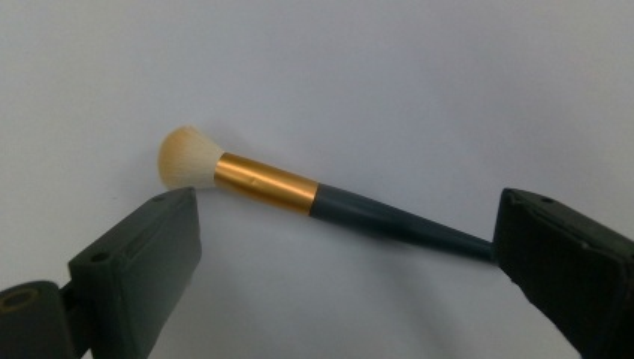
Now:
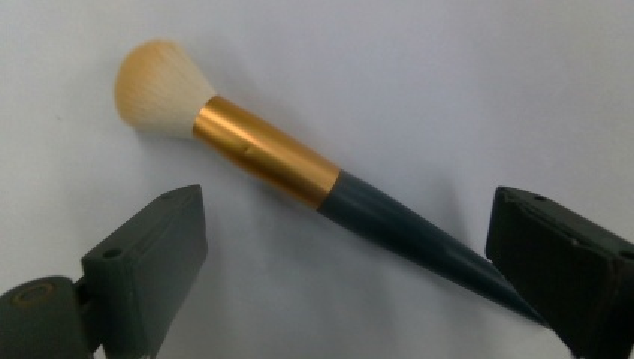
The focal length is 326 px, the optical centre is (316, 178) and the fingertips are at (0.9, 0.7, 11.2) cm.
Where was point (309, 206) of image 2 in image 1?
[302, 213]
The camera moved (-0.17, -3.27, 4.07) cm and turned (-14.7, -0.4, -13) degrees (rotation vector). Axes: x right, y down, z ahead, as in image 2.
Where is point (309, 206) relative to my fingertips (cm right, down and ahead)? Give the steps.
In image 1: (302, 213)
Lens distortion: small
Corrected for the turn = (302, 213) rotated by (14.7, 0.4, 13) degrees = (306, 126)
Disparity in y = 126 − 206 = -80 px
Pixels from centre = 126 − 178 = -52 px
Depth = (focal length × move down − pixels from centre × move ahead) ÷ disparity = (326 × (-3.27) − (-52) × 4.07) ÷ (-80) = (-1066.02 − (-211.64)) ÷ (-80) = -854.38 ÷ (-80) = 10.7 cm
Right of the camera = (x − centre x) × depth ÷ focal length = (309 − 316) × 10.7 ÷ 326 = -0.2 cm
Down from the camera = (y − centre y) × depth ÷ focal length = (206 − 178) × 10.7 ÷ 326 = 0.9 cm
Offset = (right, down, depth) − fingertips = (-0.2, 0.9, 10.7) − (0.9, 0.7, 11.2) = (-1.1, 0.2, -0.5) cm
Between the fingers? yes
